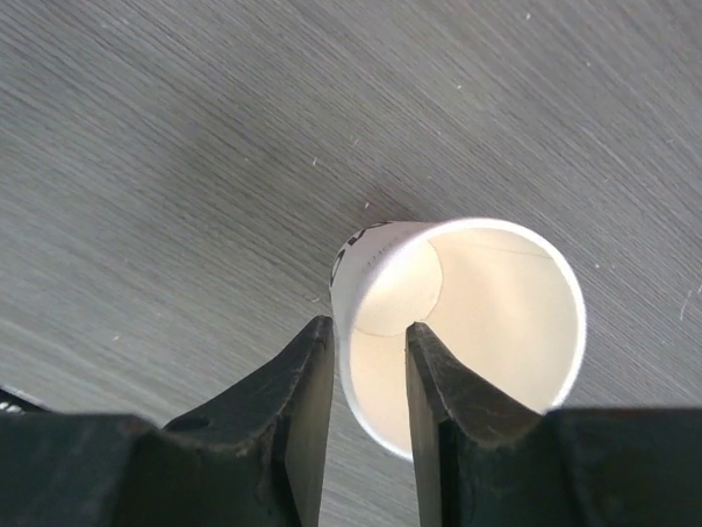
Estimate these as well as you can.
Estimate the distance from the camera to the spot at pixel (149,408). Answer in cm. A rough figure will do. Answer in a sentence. By my estimate, the spot at pixel (149,408) is 26 centimeters from the camera.
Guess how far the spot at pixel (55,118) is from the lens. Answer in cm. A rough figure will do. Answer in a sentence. From the lens, the spot at pixel (55,118) is about 23 centimeters away.
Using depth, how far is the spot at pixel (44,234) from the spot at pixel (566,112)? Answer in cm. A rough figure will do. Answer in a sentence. The straight-line distance between the spot at pixel (44,234) and the spot at pixel (566,112) is 27 centimeters.
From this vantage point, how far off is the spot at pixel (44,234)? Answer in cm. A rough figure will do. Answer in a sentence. The spot at pixel (44,234) has a depth from the camera of 24 centimeters.
